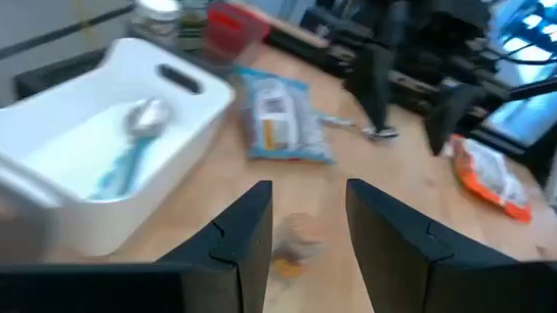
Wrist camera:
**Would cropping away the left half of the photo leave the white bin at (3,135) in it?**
No

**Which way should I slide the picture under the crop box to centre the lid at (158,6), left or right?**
Right

